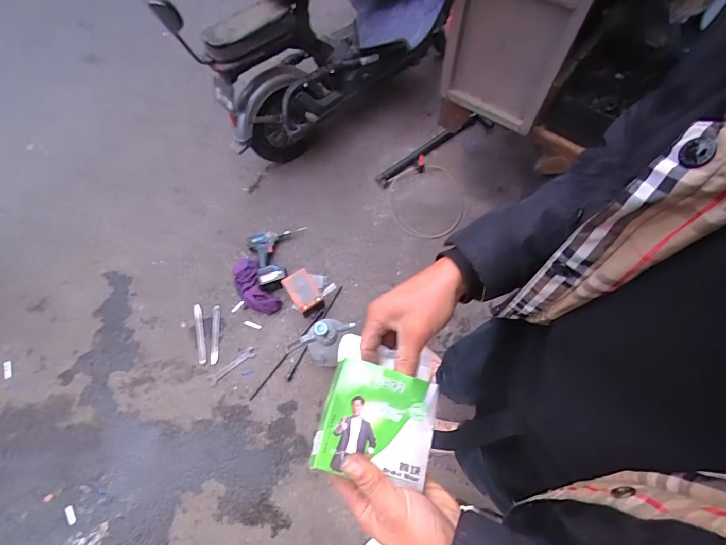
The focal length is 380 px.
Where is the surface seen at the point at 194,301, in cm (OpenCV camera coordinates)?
(-67.4, 11.6, 152.0)

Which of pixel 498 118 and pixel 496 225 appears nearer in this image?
pixel 496 225

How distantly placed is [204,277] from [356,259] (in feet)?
2.050

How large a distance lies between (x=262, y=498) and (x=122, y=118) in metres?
1.573

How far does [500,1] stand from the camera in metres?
0.883

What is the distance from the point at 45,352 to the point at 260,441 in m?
0.877

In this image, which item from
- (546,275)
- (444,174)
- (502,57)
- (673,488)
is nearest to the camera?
(673,488)

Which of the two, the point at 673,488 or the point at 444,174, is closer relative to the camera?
the point at 673,488

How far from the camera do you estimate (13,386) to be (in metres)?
1.363

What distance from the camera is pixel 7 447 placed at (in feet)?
4.185

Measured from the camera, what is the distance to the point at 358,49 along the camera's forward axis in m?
1.576

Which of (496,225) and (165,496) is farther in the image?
(165,496)

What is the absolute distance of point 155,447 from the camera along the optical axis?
51.57 inches

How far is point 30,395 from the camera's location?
1.357 metres

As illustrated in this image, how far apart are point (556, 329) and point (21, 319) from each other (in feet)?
6.036

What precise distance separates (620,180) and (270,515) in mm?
1387

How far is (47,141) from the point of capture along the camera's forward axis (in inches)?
60.14

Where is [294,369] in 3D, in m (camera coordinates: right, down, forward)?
(-0.254, 0.360, 1.419)

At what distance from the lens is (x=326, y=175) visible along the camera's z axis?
1746 millimetres

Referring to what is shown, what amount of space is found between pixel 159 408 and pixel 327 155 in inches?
47.93

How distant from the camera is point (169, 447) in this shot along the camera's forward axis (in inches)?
51.58

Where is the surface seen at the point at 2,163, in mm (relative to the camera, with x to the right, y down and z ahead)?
(-1382, -418, 1459)

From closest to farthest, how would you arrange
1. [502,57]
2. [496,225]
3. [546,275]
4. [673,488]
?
[673,488] → [546,275] → [496,225] → [502,57]
